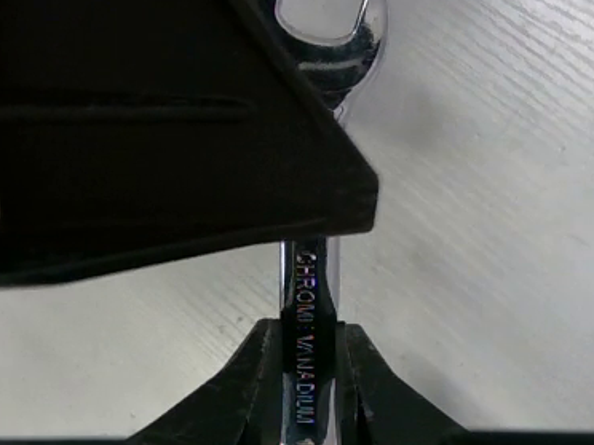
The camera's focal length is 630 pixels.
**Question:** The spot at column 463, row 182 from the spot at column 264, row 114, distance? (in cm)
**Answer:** 9.3 centimetres

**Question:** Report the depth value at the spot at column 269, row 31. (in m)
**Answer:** 0.105 metres

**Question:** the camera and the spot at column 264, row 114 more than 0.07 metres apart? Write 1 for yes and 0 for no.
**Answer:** 1

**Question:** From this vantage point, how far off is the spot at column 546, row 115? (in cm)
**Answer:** 17.6 centimetres

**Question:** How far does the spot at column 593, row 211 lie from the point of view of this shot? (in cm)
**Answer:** 17.1 centimetres

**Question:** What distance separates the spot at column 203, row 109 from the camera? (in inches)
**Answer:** 4.1 inches

